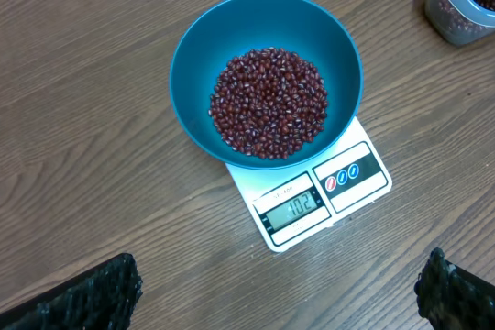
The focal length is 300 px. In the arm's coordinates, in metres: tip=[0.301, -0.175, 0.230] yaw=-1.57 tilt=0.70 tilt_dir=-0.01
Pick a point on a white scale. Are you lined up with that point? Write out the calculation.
White scale: pixel (302, 196)
Where the gripper would land, going straight down: (280, 248)
Error right in the image ≈ 0.023 m
Error up in the image ≈ 0.054 m
Image right, in the arm's axes = (cos(yaw), sin(yaw)) = (cos(-1.57), sin(-1.57)) = (0.001, -1.000)
Image up, in the arm's axes = (-sin(yaw), cos(yaw)) = (1.000, 0.001)
Move = error right × image right + error up × image up = 0.023 × (0.001, -1.000) + 0.054 × (1.000, 0.001) = (0.054, -0.023) m
Goal = tip + move = (0.301, -0.175) + (0.054, -0.023) = (0.355, -0.198) m
Distance to move = √(0.054² + (-0.023)²) = 0.059 m
Lined up (within 0.02 m)? 0.059 ≥ 0.02, so no
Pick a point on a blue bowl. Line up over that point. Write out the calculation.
Blue bowl: pixel (243, 26)
Where the gripper would land, going straight down: (280, 248)
Error right in the image ≈ -0.041 m
Error up in the image ≈ 0.218 m
Image right, in the arm's axes = (cos(yaw), sin(yaw)) = (cos(-1.57), sin(-1.57)) = (0.001, -1.000)
Image up, in the arm's axes = (-sin(yaw), cos(yaw)) = (1.000, 0.001)
Move = error right × image right + error up × image up = -0.041 × (0.001, -1.000) + 0.218 × (1.000, 0.001) = (0.218, 0.041) m
Goal = tip + move = (0.301, -0.175) + (0.218, 0.041) = (0.519, -0.134) m
Distance to move = √(0.218² + 0.041²) = 0.222 m
Lined up before moving (within 0.02 m)? 0.222 ≥ 0.02, so no
